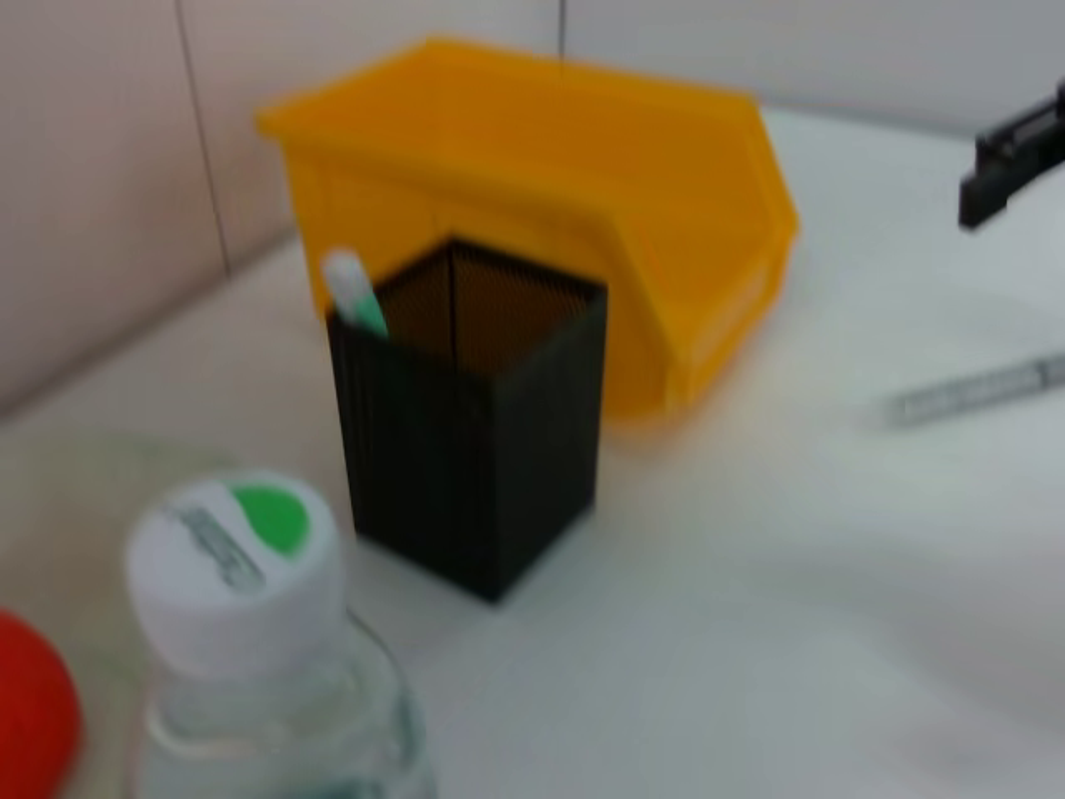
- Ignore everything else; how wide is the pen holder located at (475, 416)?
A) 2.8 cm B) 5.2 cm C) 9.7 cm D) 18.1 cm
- C)
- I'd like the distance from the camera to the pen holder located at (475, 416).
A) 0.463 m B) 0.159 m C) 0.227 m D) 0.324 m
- D)
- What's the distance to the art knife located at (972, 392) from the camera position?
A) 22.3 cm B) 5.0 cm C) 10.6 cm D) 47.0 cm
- D)
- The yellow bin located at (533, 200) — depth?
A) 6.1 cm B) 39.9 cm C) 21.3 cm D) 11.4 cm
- B)
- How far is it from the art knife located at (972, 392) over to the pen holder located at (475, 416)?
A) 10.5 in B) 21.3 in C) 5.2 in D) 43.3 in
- A)
